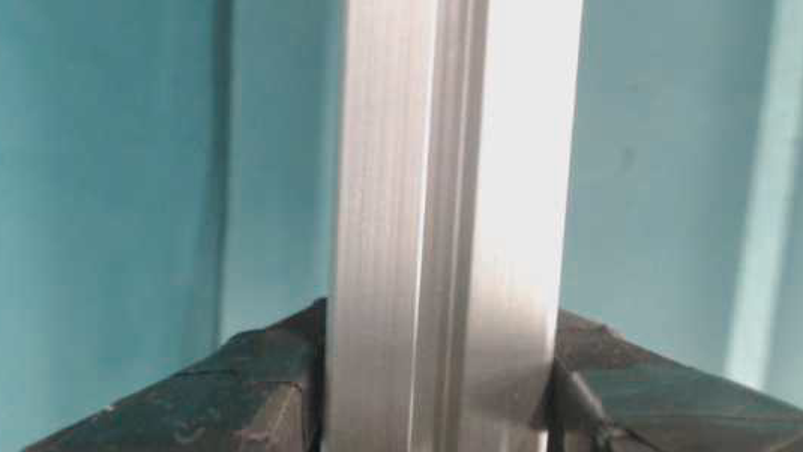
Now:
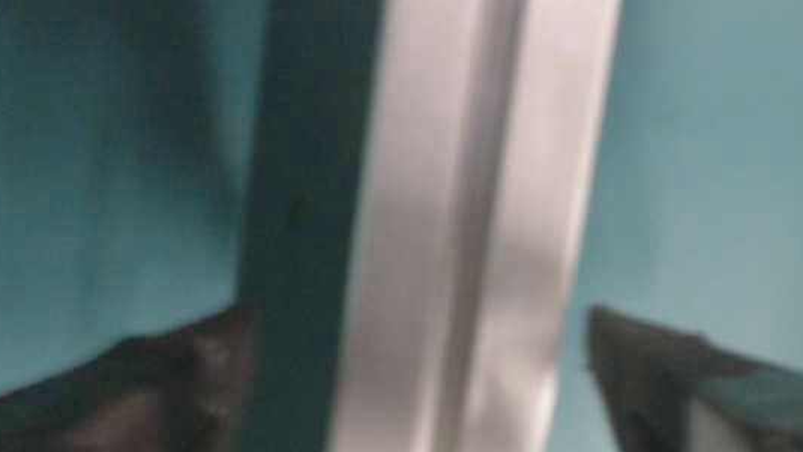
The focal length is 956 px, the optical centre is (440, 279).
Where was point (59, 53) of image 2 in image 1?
hidden
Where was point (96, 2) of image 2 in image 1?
hidden
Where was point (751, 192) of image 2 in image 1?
out of view
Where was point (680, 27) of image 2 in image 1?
out of view
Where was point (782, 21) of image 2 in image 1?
out of view
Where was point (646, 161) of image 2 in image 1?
out of view
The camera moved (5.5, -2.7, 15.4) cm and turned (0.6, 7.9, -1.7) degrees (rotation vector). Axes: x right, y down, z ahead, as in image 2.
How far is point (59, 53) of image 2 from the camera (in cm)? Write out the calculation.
Match in image 1: hidden, so can't triangulate
Depth by eye ≈ 16.3 cm
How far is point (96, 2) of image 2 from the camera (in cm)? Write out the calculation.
Match in image 1: hidden, so can't triangulate
Depth by eye ≈ 16.2 cm
